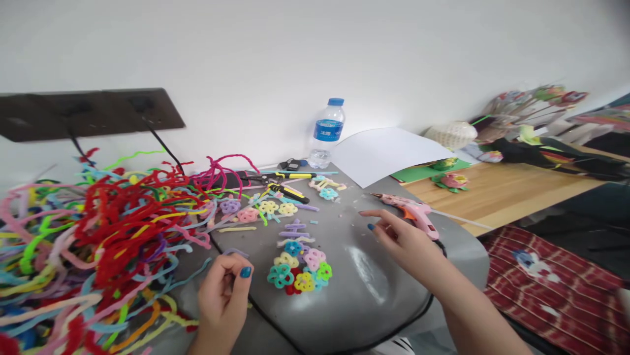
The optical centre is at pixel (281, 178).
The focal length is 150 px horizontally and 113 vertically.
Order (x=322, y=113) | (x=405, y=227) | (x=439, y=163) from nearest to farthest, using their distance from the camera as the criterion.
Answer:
(x=405, y=227)
(x=322, y=113)
(x=439, y=163)

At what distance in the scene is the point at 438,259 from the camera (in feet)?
0.601

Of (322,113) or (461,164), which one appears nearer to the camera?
(322,113)

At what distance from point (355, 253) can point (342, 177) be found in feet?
0.776

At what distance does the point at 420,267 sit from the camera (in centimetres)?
18.5

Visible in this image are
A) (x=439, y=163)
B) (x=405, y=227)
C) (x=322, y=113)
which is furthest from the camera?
(x=439, y=163)

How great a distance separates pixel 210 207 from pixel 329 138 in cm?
33.9

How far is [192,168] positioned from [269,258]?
0.343 metres

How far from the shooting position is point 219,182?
0.548 m

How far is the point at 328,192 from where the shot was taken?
356mm

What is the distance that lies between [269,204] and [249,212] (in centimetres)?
4.9

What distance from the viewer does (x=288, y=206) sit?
1.106ft

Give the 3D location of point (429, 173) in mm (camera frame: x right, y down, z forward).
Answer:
(441, -19, 459)

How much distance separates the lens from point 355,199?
0.362 m

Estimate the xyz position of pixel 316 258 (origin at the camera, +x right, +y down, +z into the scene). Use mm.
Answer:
(56, 171, 247)

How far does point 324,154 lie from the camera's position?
1.531 ft

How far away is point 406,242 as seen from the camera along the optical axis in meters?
0.206

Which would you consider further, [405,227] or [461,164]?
[461,164]

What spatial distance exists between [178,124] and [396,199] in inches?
19.50

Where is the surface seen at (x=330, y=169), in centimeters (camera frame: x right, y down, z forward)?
(14.4, -3.4, 45.3)

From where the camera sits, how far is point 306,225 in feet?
1.003

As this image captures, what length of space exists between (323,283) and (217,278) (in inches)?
6.21
